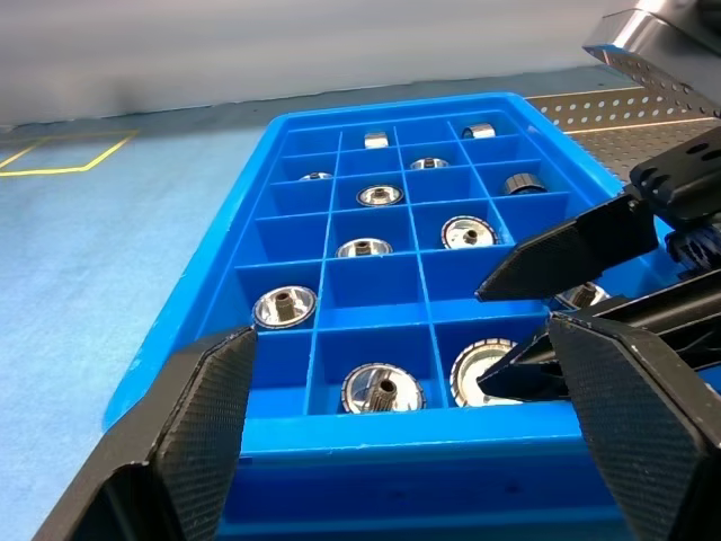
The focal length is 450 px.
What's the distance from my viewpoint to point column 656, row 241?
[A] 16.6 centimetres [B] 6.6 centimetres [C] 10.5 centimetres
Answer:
A
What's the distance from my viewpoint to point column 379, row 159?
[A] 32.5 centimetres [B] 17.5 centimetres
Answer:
A
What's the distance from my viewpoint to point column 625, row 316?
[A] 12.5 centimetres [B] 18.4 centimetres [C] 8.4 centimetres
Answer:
A
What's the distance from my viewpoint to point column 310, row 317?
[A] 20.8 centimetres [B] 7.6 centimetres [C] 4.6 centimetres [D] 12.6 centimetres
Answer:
A
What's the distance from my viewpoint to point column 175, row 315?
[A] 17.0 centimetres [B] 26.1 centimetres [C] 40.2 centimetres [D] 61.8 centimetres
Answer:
A
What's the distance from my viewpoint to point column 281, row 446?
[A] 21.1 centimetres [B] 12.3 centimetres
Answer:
B
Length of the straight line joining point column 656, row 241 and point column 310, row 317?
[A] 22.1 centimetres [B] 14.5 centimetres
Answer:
B
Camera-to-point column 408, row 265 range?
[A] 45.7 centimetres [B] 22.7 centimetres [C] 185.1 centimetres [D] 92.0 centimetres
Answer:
B
